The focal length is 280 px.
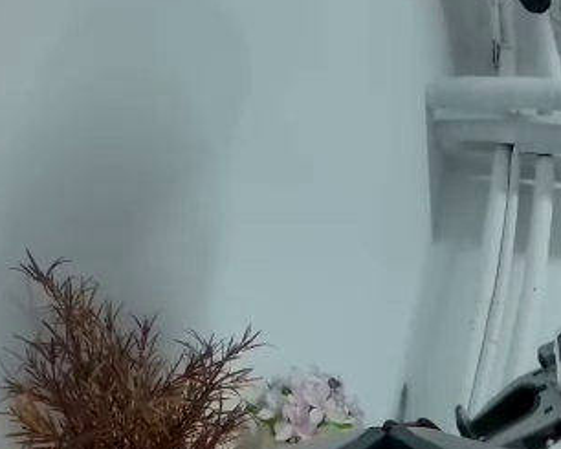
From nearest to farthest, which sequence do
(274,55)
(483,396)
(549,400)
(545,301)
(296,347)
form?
1. (549,400)
2. (274,55)
3. (296,347)
4. (483,396)
5. (545,301)

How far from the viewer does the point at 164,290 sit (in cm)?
35.1

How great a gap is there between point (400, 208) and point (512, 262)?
22.31 inches

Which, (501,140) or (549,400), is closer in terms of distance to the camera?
(549,400)

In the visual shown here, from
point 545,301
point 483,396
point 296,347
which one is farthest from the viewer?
point 545,301

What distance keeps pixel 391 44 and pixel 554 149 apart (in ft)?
2.692

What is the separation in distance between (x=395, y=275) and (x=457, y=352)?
57.2cm

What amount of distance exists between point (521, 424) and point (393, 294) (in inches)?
31.83

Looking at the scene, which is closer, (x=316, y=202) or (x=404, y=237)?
(x=316, y=202)

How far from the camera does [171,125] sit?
35.6cm

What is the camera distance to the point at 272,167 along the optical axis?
0.480 meters

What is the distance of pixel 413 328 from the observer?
3.716 feet

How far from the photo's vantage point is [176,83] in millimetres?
355

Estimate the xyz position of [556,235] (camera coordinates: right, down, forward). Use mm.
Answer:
(1246, -32, 883)

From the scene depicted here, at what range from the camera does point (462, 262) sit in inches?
45.40

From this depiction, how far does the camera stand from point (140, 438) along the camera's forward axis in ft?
0.691

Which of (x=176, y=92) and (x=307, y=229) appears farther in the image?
(x=307, y=229)

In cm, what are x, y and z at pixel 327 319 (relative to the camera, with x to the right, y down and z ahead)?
(10.0, 21.7, 61.1)

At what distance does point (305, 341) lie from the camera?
1.814 feet

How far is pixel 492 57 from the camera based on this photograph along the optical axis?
1268mm

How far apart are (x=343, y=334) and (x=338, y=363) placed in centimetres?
8.1

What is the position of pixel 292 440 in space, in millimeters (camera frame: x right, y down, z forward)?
(-5, 310, 336)

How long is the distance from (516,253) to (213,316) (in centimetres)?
118.5
